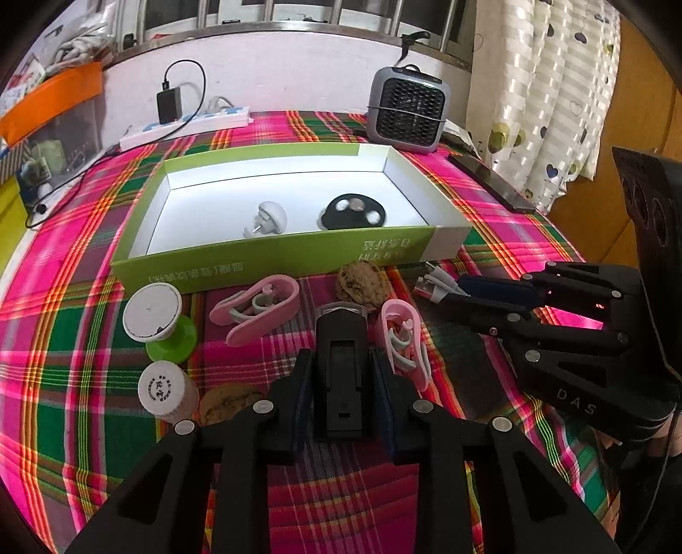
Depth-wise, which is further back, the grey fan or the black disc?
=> The grey fan, I'd say.
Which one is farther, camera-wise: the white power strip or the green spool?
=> That's the white power strip.
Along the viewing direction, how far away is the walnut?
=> I'd estimate 5.4 inches.
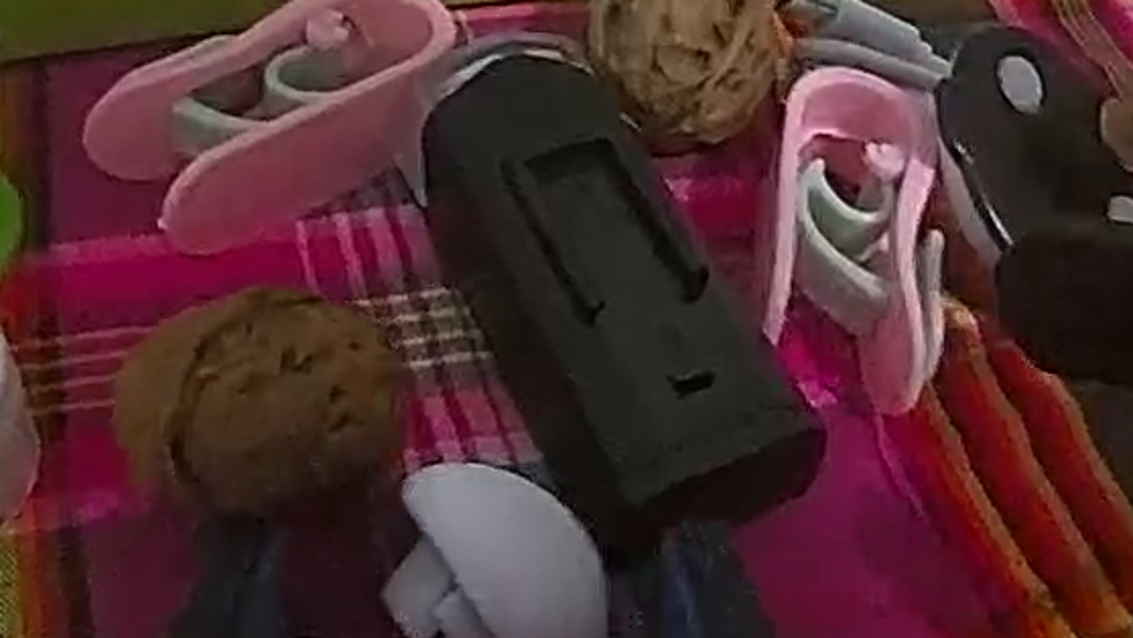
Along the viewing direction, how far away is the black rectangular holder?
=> I'd estimate 5.4 inches.
